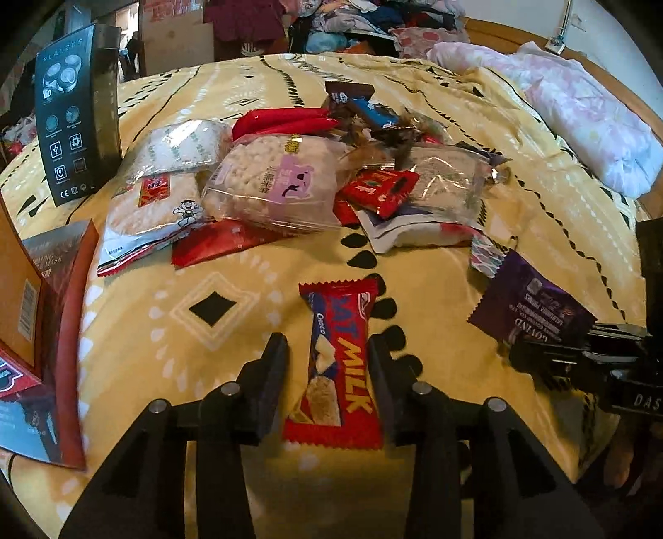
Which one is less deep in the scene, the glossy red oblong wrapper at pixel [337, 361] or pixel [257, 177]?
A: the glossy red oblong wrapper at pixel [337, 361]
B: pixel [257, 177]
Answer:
A
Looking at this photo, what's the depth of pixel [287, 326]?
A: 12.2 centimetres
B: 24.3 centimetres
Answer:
A
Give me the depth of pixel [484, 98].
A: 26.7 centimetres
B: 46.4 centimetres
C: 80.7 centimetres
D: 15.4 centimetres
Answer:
B
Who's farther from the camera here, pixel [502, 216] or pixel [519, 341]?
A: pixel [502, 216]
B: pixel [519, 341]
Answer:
A
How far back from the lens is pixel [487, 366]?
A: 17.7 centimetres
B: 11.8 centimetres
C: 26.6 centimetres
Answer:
B
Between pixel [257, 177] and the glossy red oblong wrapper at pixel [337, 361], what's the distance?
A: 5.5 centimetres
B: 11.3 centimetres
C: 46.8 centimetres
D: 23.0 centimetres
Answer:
B
